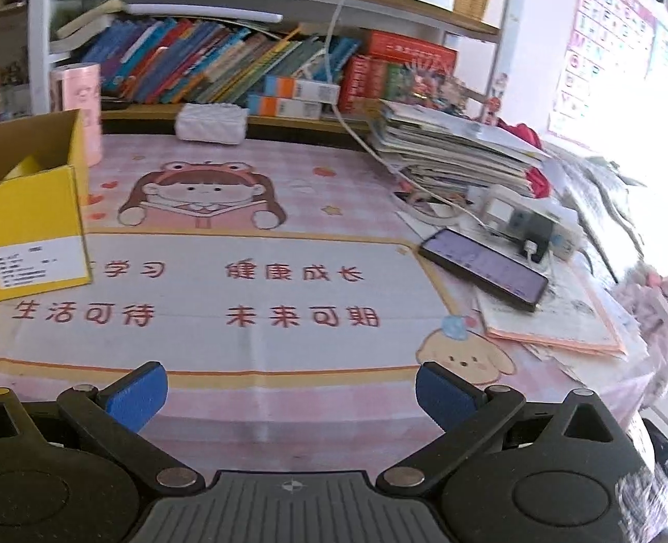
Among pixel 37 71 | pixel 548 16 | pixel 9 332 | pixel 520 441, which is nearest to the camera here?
pixel 520 441

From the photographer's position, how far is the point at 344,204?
524 mm

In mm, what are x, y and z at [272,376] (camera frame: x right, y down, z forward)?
(-43, 76, 270)

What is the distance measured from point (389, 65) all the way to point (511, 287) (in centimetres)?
61.1

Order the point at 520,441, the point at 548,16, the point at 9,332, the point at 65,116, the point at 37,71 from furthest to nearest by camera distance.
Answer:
the point at 548,16
the point at 37,71
the point at 65,116
the point at 9,332
the point at 520,441

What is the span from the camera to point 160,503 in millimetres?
46

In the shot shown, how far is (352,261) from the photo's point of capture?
16.26 inches

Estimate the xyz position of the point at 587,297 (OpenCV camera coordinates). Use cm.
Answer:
(34.3, 3.4, 43.6)

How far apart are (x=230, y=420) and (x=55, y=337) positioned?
0.516ft

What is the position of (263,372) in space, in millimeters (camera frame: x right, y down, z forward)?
(-50, 73, 271)

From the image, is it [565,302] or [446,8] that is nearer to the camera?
[565,302]

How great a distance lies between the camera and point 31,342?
9.08 inches

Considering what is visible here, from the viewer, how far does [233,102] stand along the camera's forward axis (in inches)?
28.19

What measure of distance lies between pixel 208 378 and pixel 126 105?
64.9cm

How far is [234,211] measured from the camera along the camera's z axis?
452 mm

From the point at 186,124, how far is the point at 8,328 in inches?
18.42

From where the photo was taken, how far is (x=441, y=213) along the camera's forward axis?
1.797 ft

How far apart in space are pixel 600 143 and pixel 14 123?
65.90 inches

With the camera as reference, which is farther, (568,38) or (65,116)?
(568,38)

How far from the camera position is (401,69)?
2.612 feet

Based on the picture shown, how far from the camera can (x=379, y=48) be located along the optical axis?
2.386ft

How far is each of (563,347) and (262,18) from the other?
0.736m

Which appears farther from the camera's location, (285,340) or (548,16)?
(548,16)
